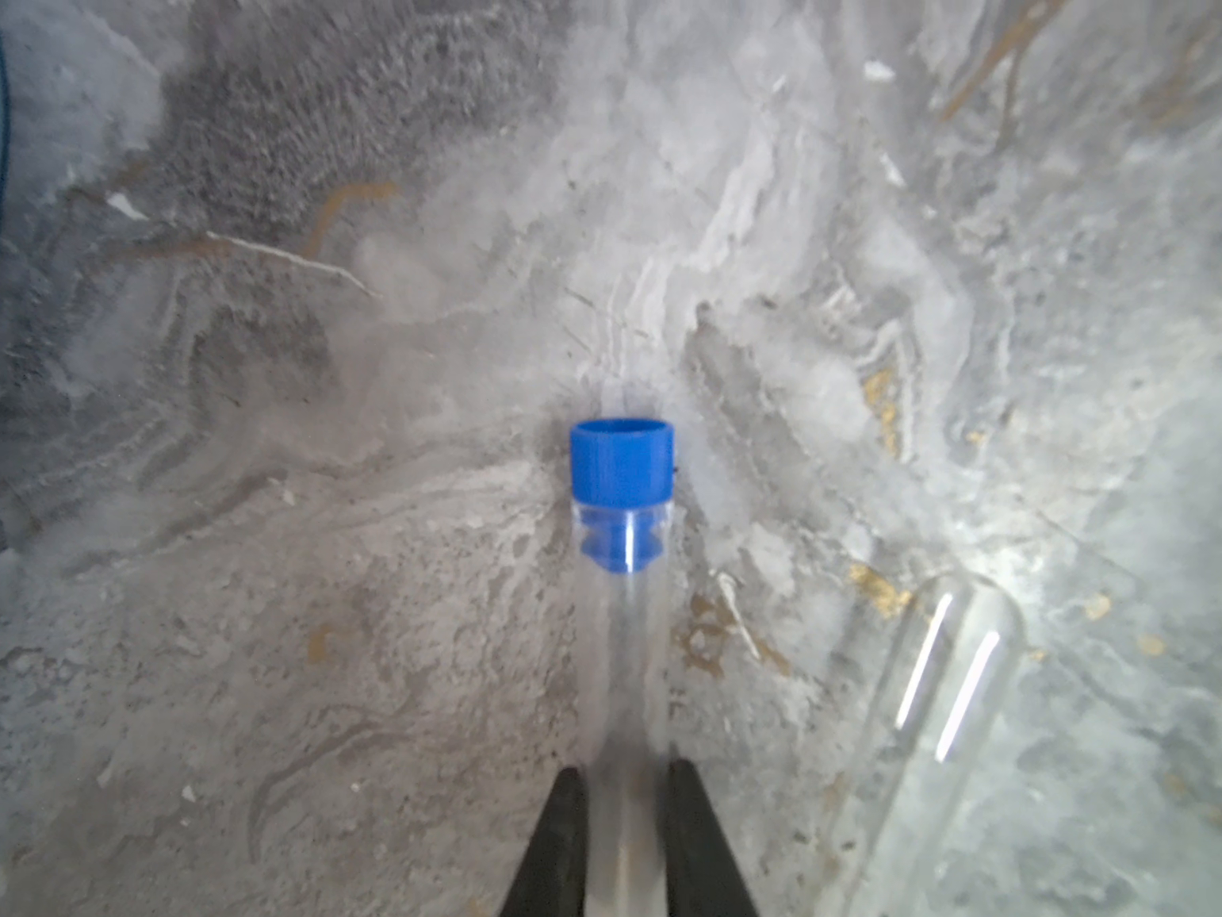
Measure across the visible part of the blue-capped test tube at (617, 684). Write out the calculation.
True size ≈ 1.5 cm
Edges: (578, 684), (665, 684)
Size in pixels = 665 − 578 = 87 px
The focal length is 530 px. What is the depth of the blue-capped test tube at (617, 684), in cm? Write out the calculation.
Distance = focal length × true size ÷ size in pixels = 530 × 1.5 ÷ 87 = 9.1 cm
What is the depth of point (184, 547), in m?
0.10
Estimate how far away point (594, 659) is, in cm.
9.3
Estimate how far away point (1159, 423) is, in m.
0.07
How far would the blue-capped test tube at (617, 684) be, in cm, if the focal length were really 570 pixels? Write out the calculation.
Distance = focal length × true size ÷ size in pixels = 570 × 1.5 ÷ 87 = 9.8 cm
